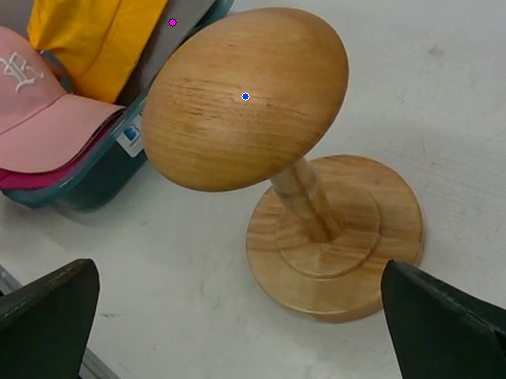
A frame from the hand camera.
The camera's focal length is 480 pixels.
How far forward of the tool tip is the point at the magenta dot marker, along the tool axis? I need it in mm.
382
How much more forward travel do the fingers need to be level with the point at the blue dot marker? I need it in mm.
104
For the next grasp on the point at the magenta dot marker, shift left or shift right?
left
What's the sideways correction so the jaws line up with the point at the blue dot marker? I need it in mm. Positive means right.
6
